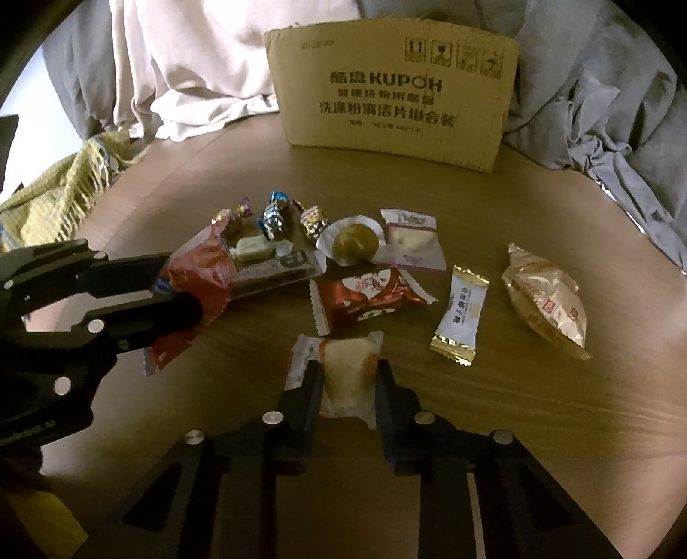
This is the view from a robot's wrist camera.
[request] So how far away from us is the spot at (269, 427) in this picture, in mm? Just the number.
[reply] 70
[request] I want to know how far the spot at (198, 173) is from the camera. I need it in mm. Just the number.
[reply] 273
[request] Which is nearest the camera out of the spot at (474, 115) and the spot at (351, 117)?
[reply] spot at (474, 115)
[request] Looking at this photo, what's the depth of the spot at (349, 133), in mm? Just the number.
[reply] 238
